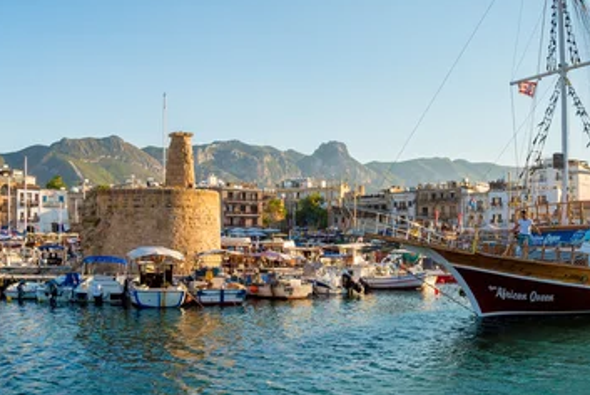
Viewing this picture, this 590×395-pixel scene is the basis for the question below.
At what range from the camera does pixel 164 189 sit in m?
47.0

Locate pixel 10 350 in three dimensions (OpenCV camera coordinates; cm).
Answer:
(-932, 504, 2514)

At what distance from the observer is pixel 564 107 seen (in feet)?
112

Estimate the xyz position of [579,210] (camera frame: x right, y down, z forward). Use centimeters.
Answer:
(1302, 59, 3256)

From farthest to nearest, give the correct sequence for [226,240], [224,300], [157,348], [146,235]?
[226,240]
[146,235]
[224,300]
[157,348]

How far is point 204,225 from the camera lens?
4856cm

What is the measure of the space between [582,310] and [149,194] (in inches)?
1111

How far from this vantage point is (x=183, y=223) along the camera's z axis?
47310 millimetres

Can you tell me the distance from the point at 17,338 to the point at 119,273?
19.6m

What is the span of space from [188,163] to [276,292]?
14.4 metres

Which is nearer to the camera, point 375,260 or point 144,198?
point 144,198

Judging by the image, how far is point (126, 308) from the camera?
123 ft

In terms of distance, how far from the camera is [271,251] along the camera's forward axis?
5431 centimetres

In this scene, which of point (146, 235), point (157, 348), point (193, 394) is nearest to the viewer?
point (193, 394)

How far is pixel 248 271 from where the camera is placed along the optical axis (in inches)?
1905

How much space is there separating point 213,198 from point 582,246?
27.5 meters

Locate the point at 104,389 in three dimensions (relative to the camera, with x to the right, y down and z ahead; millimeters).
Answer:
(-4754, 4805, 18966)

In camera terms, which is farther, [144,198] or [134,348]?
[144,198]

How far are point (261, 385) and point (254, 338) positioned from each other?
8.27 m

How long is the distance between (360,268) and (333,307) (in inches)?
443

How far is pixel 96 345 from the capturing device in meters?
26.0

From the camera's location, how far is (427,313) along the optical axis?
3486 centimetres
